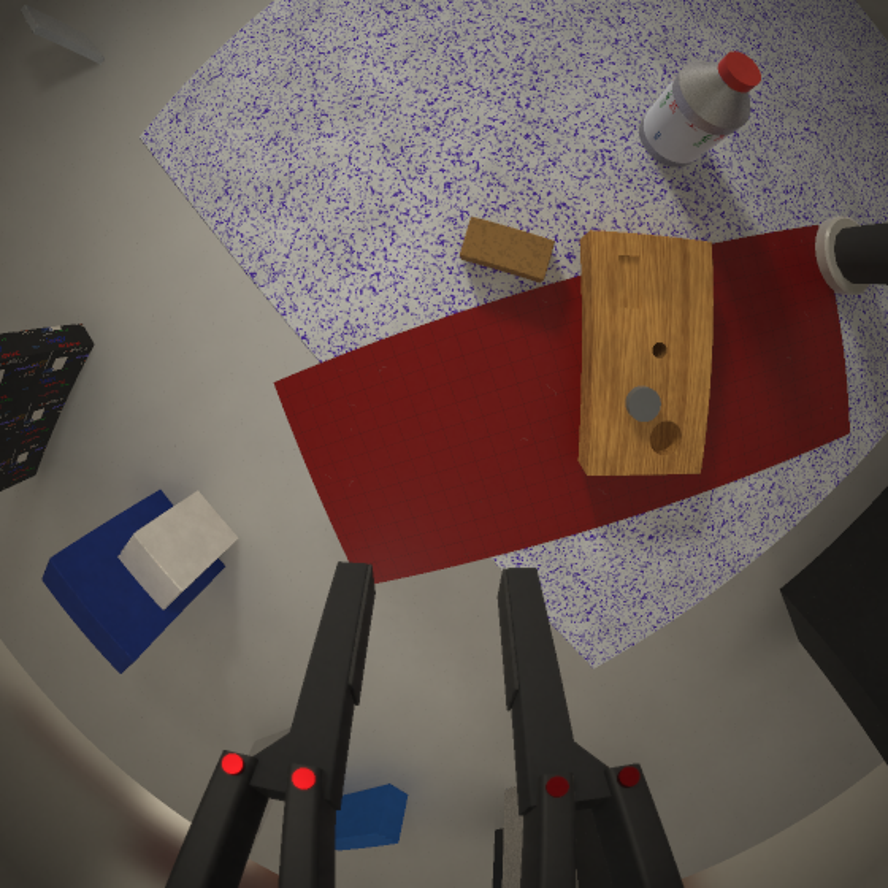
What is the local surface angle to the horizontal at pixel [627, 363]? Approx. 0 degrees
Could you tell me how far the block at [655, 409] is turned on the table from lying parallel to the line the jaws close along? Approx. 86 degrees
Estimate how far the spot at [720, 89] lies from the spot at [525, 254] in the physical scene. Approx. 9 inches
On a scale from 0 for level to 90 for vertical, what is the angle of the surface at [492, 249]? Approx. 0 degrees
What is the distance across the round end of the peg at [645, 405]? Approx. 1 inch
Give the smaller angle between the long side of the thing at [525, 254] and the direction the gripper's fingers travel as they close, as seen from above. Approx. 14 degrees
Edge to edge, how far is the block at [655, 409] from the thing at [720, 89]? Approx. 3 inches
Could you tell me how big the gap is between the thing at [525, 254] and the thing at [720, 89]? Approx. 6 inches
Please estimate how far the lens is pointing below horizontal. Approx. 73 degrees
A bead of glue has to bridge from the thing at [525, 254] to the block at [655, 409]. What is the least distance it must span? Approx. 1 inch
